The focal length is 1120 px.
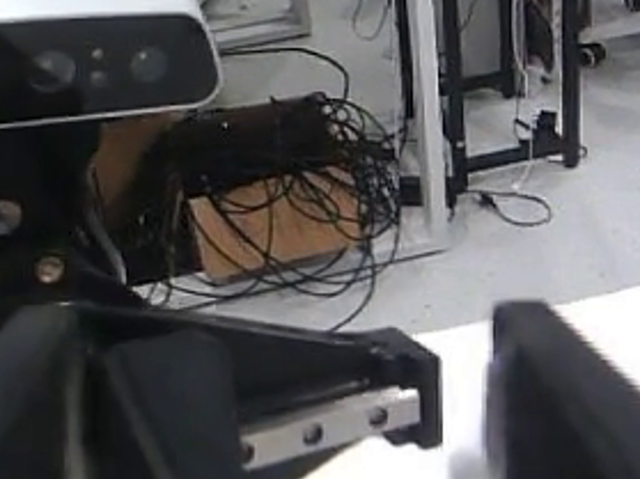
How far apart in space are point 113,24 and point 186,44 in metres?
0.02

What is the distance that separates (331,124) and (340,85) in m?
0.56

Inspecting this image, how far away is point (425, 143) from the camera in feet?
6.93

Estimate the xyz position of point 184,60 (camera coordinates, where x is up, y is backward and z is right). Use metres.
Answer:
(0.037, -0.228, -0.028)

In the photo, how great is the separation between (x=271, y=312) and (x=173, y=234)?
0.24m

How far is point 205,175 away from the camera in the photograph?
2.08m

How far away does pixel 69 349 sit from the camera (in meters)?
0.11

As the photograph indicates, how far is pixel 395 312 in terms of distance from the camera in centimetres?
203.9

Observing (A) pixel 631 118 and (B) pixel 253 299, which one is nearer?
(B) pixel 253 299

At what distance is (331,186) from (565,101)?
631 mm

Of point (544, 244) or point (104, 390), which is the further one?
point (544, 244)

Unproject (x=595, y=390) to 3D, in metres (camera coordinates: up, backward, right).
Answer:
(-0.013, -0.099, 0.023)

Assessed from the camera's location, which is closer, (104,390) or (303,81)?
(104,390)

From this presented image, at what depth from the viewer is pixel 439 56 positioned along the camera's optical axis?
6.910 feet

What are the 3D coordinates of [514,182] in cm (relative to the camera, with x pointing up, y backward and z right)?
(12.0, -235.1, 40.5)

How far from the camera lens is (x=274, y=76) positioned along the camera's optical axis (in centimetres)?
282.2

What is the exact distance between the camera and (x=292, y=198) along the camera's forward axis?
6.632 ft

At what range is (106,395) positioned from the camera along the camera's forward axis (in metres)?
0.20

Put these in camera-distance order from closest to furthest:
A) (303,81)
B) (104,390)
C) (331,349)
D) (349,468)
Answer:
(104,390), (331,349), (349,468), (303,81)

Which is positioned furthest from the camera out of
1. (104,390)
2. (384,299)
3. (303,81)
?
(303,81)

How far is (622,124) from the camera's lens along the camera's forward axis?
98.04 inches

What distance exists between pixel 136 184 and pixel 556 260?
2.668 feet

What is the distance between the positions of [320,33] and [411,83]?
0.95 metres
